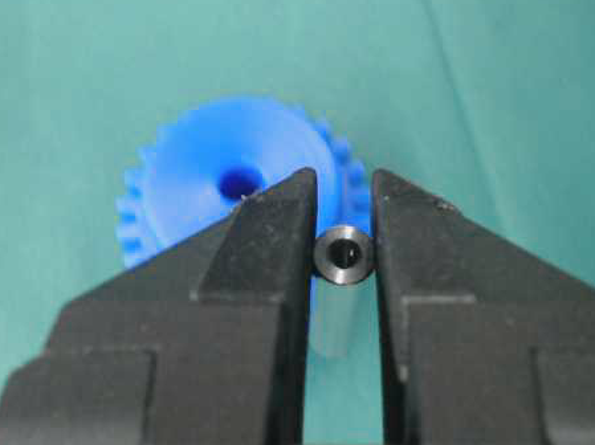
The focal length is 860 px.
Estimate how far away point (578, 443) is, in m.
0.078
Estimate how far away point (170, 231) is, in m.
0.249
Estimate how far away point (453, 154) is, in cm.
31.4
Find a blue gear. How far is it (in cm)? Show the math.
Location: (231, 148)
Edges: (128, 190), (353, 157)
Size in pixels = √((353 − 128)² + (190 − 157)²) = 227 px
Real size ≈ 7.3 cm
Distance = focal length × real size / size in pixels = 860 × 7.3 / 227 = 27.7 cm
